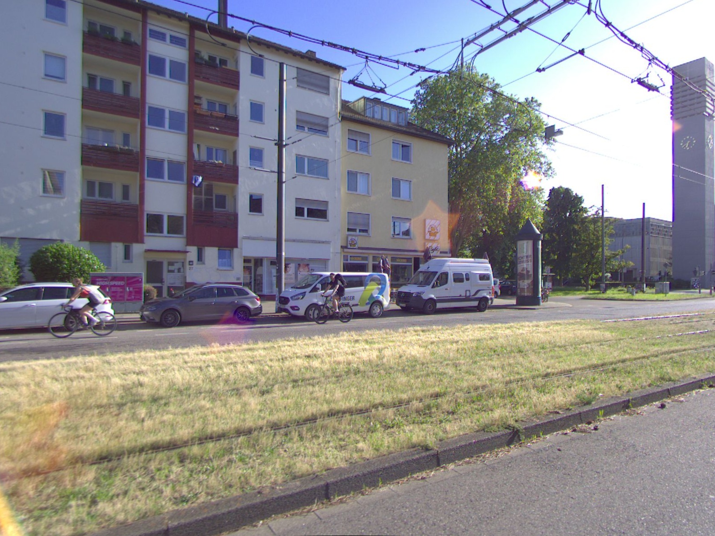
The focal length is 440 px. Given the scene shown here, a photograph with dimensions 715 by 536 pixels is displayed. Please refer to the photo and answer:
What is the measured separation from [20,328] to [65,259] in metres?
6.82

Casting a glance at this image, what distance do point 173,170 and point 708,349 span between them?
2671 cm

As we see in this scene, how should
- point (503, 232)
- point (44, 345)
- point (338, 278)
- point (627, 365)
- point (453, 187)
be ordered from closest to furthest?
point (627, 365) → point (44, 345) → point (338, 278) → point (453, 187) → point (503, 232)

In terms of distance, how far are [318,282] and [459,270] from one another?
8.73 meters

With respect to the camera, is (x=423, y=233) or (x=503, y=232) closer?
(x=423, y=233)

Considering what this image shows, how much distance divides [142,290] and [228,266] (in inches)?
279

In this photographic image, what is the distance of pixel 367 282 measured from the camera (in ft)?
66.0

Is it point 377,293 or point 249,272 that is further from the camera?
point 249,272

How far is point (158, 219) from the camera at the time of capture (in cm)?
2659

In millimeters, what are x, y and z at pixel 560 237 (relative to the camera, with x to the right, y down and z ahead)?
(31817, -4625, 69527)

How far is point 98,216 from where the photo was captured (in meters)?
22.4

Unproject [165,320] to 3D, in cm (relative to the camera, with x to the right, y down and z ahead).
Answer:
(-680, 177, 1549)

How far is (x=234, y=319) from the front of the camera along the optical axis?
56.5 feet

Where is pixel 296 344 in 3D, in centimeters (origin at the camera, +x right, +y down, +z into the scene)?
(-117, 141, 844)

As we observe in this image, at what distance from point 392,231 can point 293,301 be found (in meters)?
17.0

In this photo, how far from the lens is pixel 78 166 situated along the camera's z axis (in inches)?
870

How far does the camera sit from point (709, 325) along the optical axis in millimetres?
12653

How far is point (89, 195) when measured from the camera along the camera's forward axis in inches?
917

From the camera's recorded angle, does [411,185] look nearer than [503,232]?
Yes

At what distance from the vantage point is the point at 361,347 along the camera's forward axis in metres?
7.85

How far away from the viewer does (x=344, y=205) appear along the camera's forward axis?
31.2m

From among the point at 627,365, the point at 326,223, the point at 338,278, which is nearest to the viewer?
the point at 627,365

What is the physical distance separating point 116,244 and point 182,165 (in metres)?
5.58
